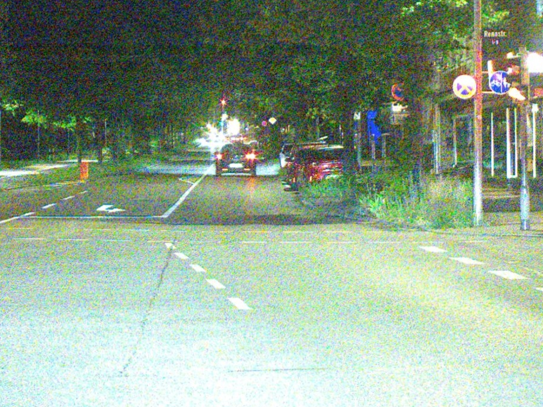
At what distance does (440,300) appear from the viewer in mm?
20696

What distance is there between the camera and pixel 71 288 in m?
21.5

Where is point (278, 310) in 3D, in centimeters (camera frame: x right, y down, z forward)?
(6, 98, 1904)

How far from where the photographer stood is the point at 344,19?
132ft

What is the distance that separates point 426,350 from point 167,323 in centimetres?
284

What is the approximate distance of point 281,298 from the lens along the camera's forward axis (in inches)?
803

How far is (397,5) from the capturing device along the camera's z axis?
40.3 m

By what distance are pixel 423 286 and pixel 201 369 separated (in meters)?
9.06

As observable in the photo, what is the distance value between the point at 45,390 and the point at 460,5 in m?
30.5

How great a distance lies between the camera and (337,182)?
189 feet

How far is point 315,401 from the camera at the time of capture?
12085 millimetres

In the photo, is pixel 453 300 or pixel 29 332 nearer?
pixel 29 332

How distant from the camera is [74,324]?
670 inches

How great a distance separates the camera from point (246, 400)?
12102mm

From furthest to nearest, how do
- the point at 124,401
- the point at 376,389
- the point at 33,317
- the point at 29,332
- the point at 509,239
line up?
1. the point at 509,239
2. the point at 33,317
3. the point at 29,332
4. the point at 376,389
5. the point at 124,401

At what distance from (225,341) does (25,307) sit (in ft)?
11.6

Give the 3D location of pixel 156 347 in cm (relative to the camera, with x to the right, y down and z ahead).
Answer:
(-87, 107, 1536)

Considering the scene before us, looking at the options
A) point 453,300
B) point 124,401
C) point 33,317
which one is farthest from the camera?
point 453,300

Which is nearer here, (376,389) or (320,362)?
(376,389)

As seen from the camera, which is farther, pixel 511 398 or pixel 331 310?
pixel 331 310

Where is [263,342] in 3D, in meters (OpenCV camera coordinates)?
(-0.06, 1.06, 15.63)

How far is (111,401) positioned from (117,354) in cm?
270

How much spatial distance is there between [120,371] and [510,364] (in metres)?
2.78
